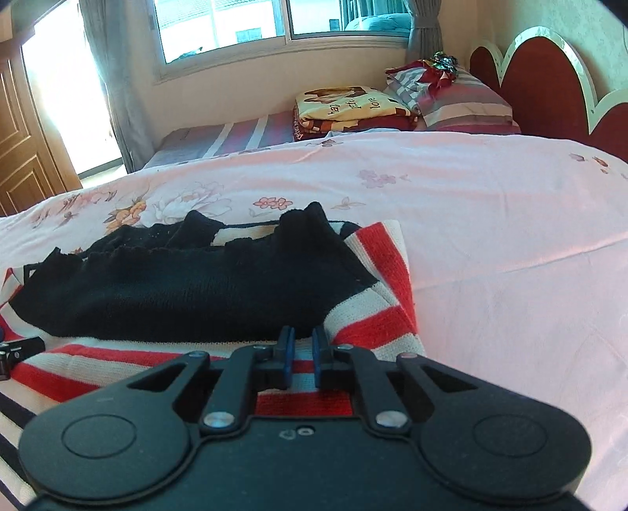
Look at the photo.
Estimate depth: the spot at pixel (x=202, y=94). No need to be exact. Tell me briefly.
From the lens, the spot at pixel (x=202, y=94) is about 149 centimetres away.
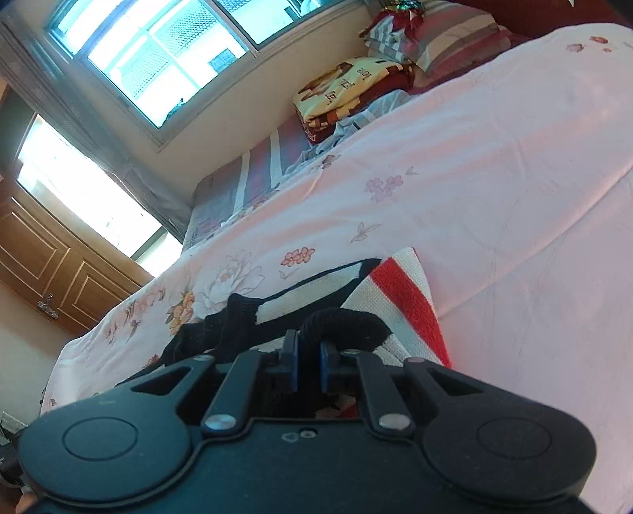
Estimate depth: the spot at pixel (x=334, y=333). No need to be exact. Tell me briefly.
From the lens, the spot at pixel (x=334, y=333) is about 13 centimetres away.
